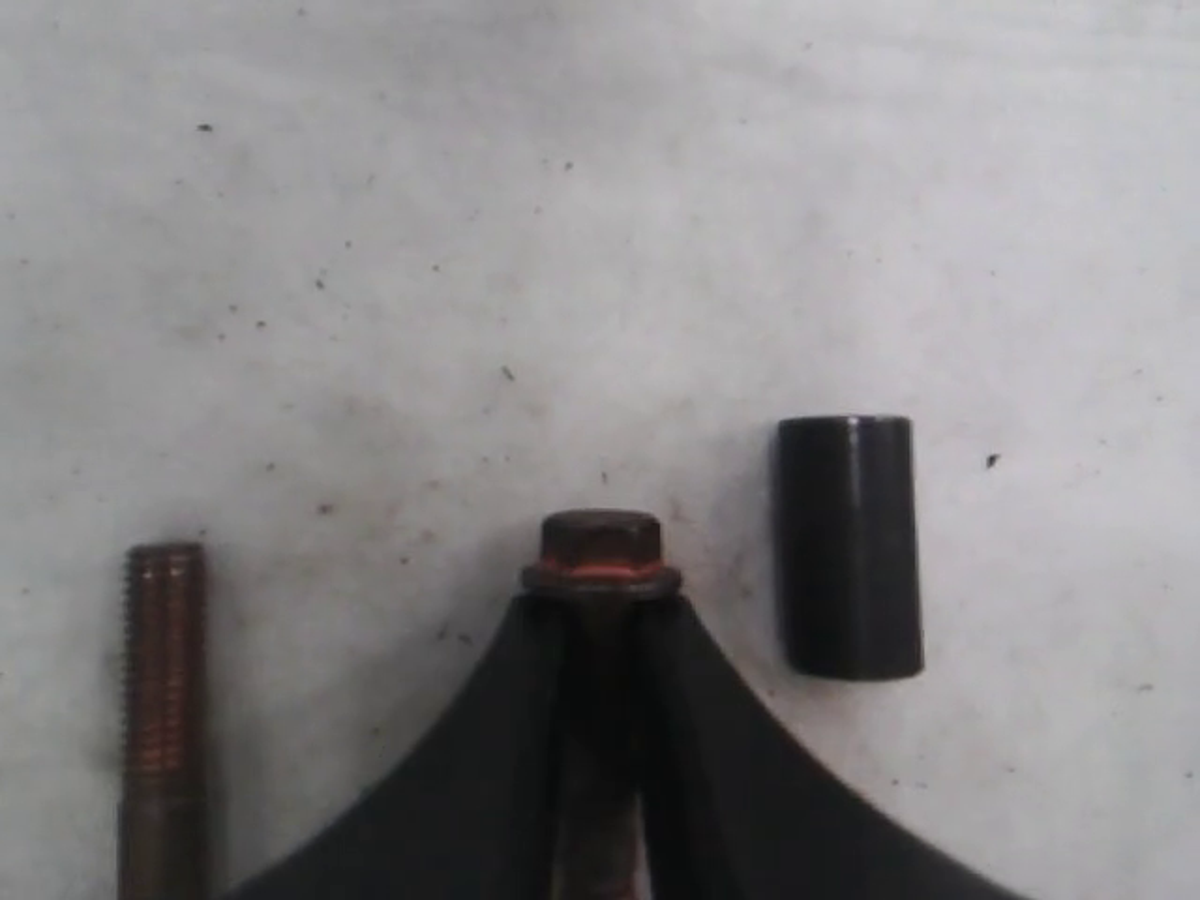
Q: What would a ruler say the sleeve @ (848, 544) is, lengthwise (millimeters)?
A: About 34 millimeters.
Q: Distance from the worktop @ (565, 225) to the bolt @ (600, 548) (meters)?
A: About 0.046 meters.
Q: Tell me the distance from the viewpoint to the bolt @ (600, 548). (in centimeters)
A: About 11.0 centimeters.
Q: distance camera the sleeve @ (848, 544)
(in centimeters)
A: About 11.8 centimeters.
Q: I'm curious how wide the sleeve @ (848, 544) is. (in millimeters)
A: About 19 millimeters.
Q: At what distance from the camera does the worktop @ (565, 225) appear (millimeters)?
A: About 127 millimeters.
